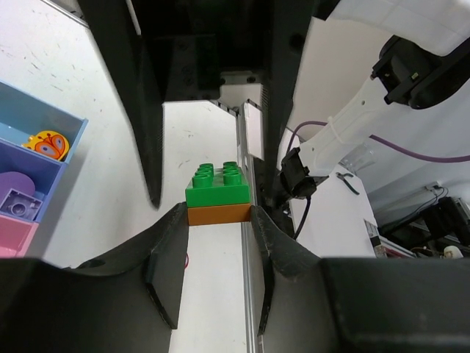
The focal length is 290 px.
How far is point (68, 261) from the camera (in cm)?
33.8
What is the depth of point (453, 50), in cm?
31.5
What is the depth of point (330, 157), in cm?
49.9
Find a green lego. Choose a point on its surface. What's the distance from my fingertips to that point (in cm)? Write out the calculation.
Where the fingertips would meet: at (219, 211), depth ≈ 14.9 cm
Green lego: at (219, 187), depth ≈ 14.1 cm
Forward = object depth - fingertip depth = 14.1 - 14.9 = -0.8 cm
Right of the fingertips ≈ 0.0 cm
Down from the fingertips ≈ -1.3 cm
Total distance = sqrt(forward^2 + right^2 + down^2) = sqrt((-0.8)^2 + 0.0^2 + (-1.3)^2) = 1.5 cm
